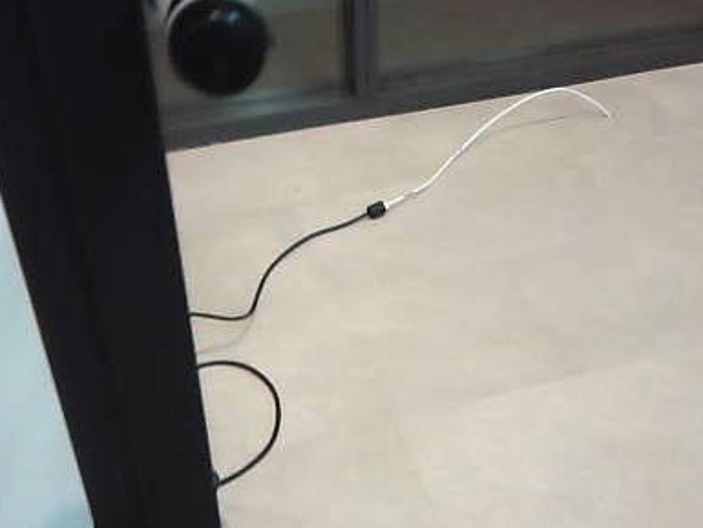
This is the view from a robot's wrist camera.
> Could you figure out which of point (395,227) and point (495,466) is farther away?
point (395,227)
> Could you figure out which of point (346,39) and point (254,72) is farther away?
point (346,39)
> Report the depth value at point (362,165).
around 1.78 m
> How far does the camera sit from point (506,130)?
around 1.91 m
